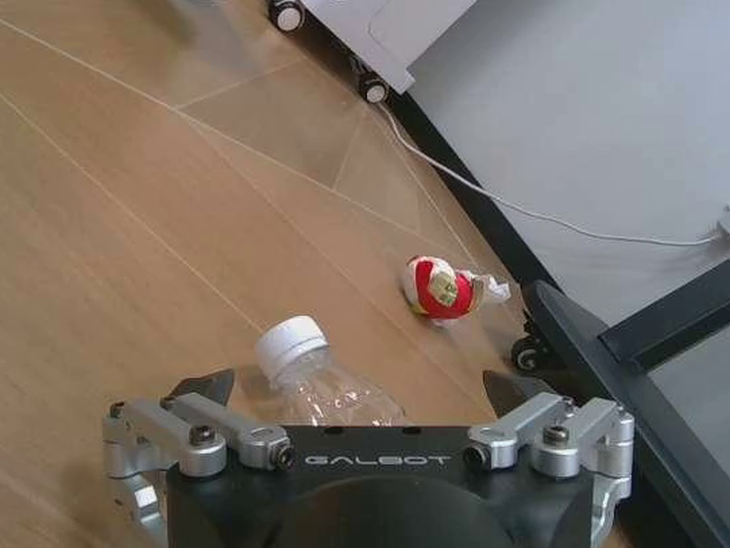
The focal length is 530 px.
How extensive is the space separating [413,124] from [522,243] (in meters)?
0.396

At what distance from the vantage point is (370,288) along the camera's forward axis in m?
0.440

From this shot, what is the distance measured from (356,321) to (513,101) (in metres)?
0.899

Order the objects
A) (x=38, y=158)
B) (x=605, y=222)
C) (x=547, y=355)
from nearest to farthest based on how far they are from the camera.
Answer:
(x=38, y=158)
(x=547, y=355)
(x=605, y=222)

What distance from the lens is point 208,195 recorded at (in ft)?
1.066

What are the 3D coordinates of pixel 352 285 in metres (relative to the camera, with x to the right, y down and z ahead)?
(-0.010, 0.009, 0.411)

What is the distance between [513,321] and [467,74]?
656 millimetres

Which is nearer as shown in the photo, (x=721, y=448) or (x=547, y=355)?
(x=547, y=355)

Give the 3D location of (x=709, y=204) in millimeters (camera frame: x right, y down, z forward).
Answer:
(569, -116, 895)

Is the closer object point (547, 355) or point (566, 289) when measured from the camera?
point (547, 355)

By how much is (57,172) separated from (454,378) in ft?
1.116

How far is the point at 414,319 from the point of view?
474mm

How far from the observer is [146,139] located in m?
0.306

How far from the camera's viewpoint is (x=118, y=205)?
0.812 feet

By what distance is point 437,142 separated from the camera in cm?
119.0

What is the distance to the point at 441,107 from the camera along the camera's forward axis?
121.2 cm

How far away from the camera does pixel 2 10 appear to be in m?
0.270

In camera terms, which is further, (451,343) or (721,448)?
(721,448)

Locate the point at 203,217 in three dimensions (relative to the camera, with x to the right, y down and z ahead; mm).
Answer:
(-95, -33, 302)

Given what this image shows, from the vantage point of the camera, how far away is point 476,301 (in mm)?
490

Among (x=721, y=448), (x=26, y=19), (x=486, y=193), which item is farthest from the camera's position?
(x=486, y=193)

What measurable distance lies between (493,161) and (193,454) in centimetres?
108.7

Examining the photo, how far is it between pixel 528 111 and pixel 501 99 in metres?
0.071
